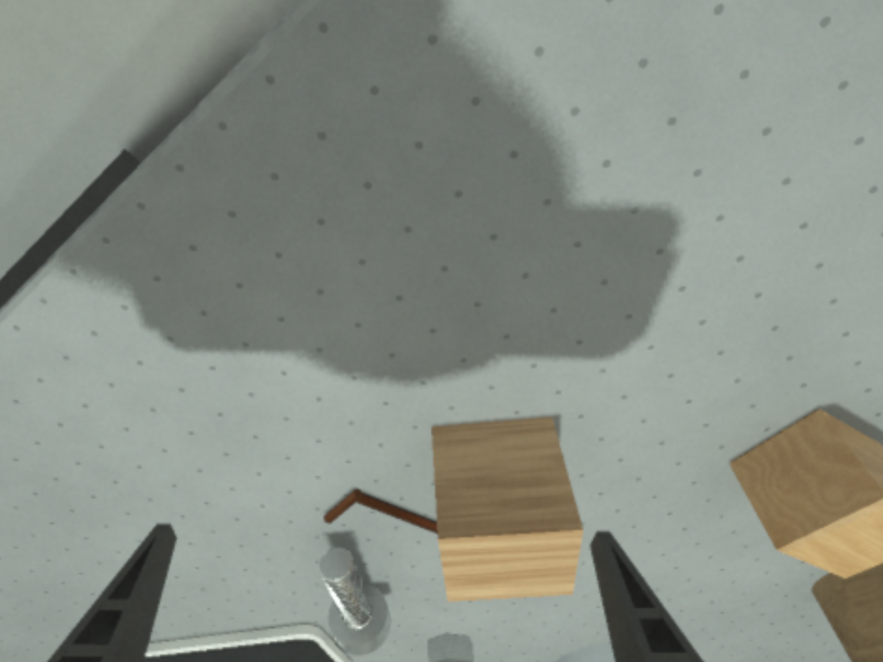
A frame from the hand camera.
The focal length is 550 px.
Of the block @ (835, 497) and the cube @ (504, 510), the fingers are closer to the cube.
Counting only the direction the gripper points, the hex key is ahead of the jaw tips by 0.07 meters.
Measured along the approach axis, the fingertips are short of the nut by 0.06 meters.
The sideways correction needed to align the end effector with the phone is 0.09 meters left.
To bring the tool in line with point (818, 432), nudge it right.
